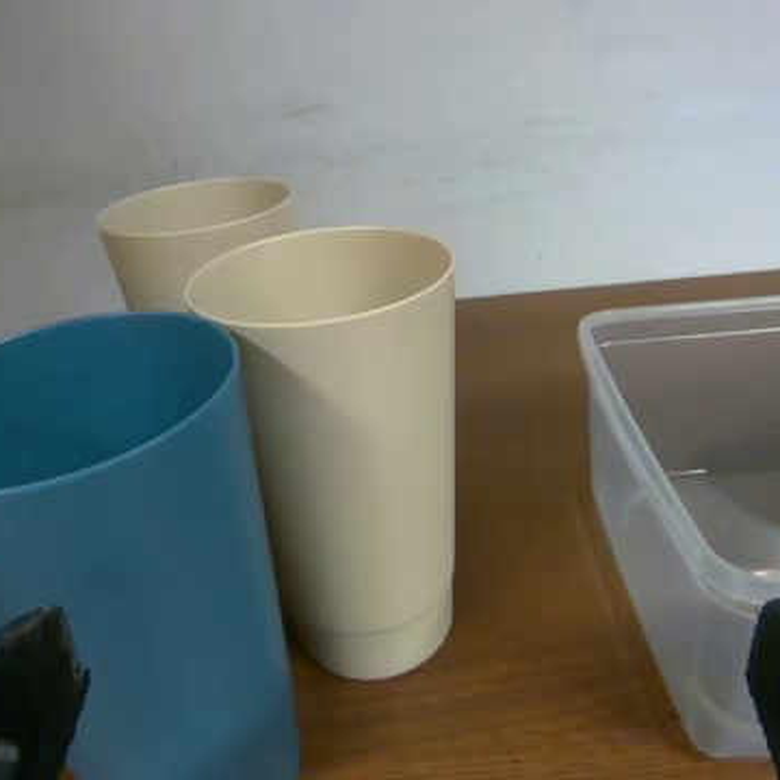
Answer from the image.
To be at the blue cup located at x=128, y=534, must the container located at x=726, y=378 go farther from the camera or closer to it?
closer
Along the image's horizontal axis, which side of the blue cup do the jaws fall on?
right
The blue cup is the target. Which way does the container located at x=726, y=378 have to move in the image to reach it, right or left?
left
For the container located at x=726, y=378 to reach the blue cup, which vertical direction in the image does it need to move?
down
